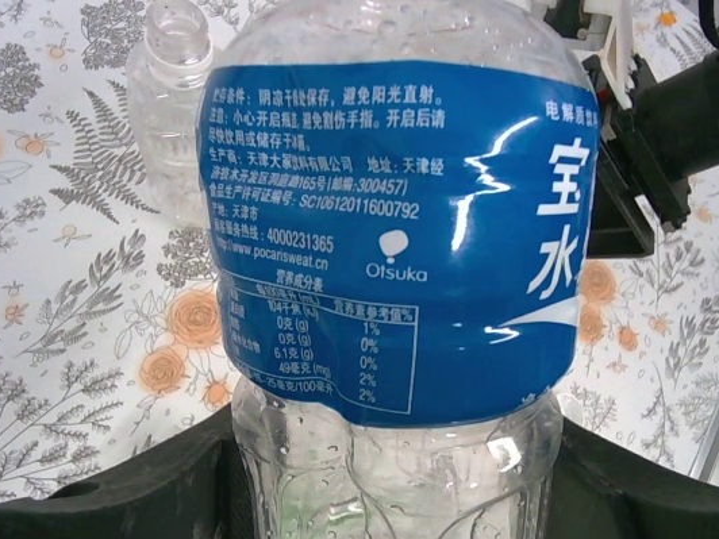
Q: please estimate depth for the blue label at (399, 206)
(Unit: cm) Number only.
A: 6.4
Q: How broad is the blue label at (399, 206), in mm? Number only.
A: 56
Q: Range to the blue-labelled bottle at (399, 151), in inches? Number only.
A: 2.5
